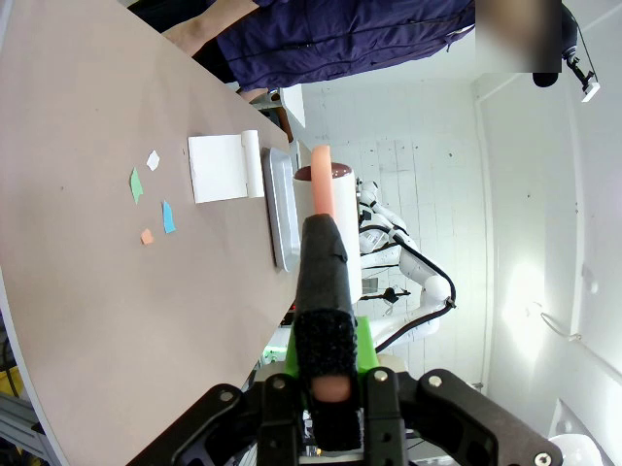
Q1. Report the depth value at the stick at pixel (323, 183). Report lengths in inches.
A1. Approximately 7.0 inches

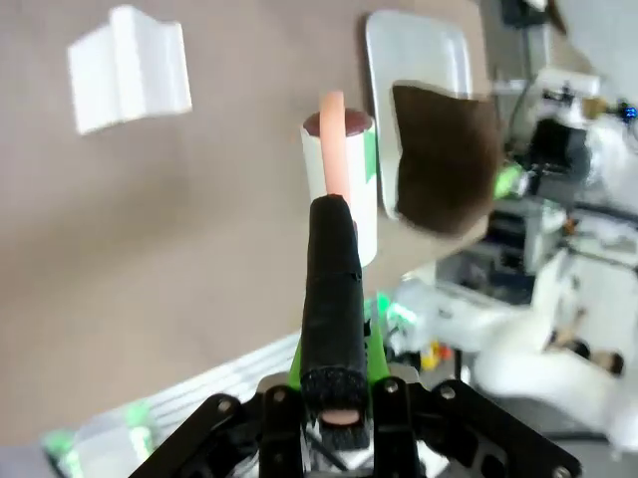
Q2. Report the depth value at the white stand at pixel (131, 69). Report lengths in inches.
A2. Approximately 10.2 inches

